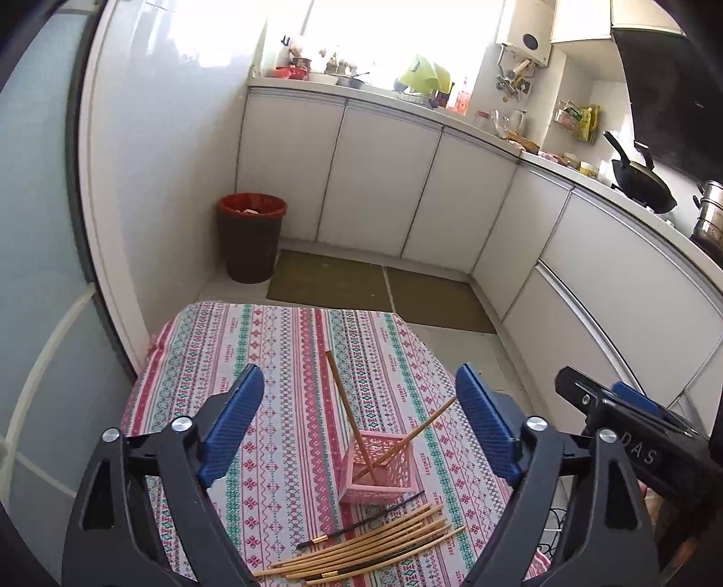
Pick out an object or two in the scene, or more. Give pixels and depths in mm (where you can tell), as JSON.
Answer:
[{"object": "red liner", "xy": [253, 202], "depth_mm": 1048}, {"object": "window", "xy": [398, 32]}, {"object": "striped tablecloth", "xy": [270, 361], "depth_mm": 476}, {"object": "pink basket", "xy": [377, 470]}]

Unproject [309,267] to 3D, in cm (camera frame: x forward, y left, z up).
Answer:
(125.0, 23.7, 13.0)

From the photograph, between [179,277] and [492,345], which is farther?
[492,345]

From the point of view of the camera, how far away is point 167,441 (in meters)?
0.061

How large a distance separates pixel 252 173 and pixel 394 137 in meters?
0.611

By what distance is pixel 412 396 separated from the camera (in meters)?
0.492

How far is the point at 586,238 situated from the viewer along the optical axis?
0.678m

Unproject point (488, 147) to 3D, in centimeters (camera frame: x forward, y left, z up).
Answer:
(101.2, -55.8, 65.3)

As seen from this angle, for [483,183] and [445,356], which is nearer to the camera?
[445,356]

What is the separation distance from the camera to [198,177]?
2.309 feet

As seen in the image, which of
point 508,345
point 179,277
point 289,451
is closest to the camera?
point 289,451

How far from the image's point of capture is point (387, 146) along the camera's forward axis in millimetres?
1016

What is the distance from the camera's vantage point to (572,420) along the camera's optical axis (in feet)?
2.020

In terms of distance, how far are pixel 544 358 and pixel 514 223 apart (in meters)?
0.609

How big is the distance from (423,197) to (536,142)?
0.890 meters

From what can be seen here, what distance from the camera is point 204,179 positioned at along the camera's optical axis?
0.753 metres

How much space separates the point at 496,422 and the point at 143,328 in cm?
55.0

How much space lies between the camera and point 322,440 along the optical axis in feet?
1.256
